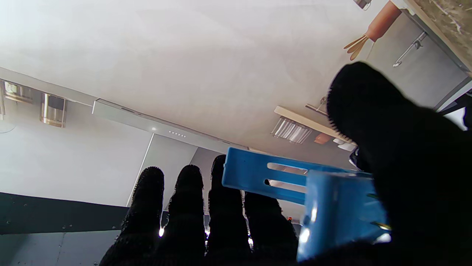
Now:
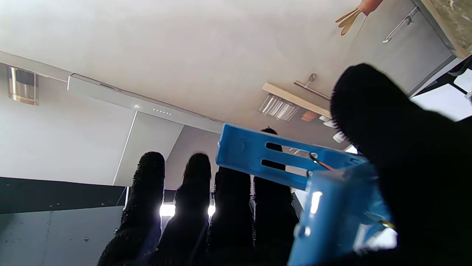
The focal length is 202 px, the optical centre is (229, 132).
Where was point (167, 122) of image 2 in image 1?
[182, 144]
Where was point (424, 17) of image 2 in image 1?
[433, 41]
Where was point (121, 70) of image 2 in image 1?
[141, 95]
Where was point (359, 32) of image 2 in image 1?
[368, 57]
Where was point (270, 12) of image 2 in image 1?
[280, 41]
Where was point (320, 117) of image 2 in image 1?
[334, 140]
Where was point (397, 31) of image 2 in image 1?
[407, 55]
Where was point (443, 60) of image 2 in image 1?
[459, 81]
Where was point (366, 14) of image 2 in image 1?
[374, 41]
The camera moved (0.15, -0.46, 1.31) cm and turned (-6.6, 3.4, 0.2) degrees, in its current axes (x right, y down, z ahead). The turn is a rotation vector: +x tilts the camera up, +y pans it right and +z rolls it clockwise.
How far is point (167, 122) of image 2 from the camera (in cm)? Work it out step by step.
Same point in image 1: (182, 144)
Lens distortion: small
Without the rotation = (182, 144) rotated by (6.6, -3.4, -0.2) degrees = (169, 121)
Parallax in x = 169 - 167 = 2 px, too small to triangulate
Depth by eye: about 73.9 cm
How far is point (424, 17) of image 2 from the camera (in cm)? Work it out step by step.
Same point in image 1: (433, 41)
Lens distortion: too large to triangulate
Depth by eye: about 68.7 cm
